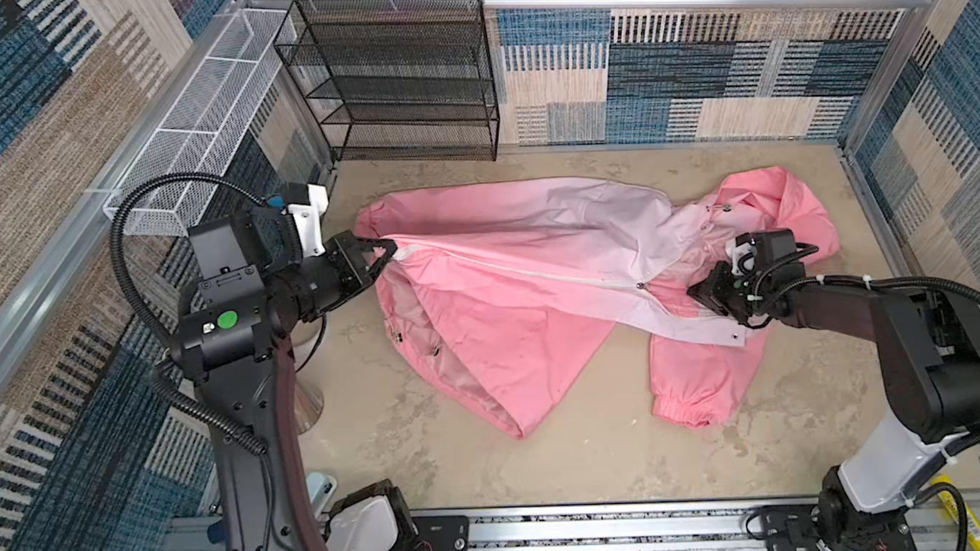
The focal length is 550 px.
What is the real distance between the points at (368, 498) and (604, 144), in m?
0.84
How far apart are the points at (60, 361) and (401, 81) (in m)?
0.70
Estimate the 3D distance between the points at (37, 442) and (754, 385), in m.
0.92
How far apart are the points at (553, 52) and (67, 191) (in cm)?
76.3
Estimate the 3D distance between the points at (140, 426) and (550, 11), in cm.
88.6
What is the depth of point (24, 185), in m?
0.57
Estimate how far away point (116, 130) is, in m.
0.69
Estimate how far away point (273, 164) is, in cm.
105.5
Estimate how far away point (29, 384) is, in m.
0.58
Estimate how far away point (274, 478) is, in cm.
40.3
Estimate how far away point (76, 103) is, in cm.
63.5
